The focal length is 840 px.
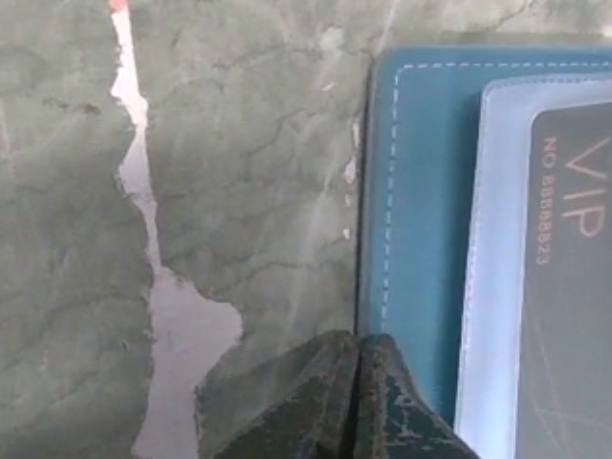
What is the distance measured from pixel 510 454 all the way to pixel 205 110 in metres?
0.092

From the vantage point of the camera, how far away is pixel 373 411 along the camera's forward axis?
0.104m

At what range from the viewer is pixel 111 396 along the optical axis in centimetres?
13.1

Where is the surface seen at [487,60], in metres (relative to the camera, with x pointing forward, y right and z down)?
(0.147, 0.033, -0.030)

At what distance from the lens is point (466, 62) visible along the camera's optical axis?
0.145 m

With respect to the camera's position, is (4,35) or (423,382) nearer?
(4,35)

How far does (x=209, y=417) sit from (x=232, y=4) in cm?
6.7

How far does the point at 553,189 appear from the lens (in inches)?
5.90

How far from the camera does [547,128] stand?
14.5cm

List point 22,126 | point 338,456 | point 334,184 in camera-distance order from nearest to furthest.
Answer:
point 338,456
point 22,126
point 334,184

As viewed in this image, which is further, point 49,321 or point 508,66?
point 508,66

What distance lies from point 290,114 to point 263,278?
1.07 inches

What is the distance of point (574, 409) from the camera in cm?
16.8

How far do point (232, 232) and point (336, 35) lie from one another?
0.117 ft

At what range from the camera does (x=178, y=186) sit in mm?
128

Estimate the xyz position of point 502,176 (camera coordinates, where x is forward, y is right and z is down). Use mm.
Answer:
(144, 35, -9)

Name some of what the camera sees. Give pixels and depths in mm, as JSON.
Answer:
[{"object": "open card holder", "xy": [414, 209], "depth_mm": 146}]

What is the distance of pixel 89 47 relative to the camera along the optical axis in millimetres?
117
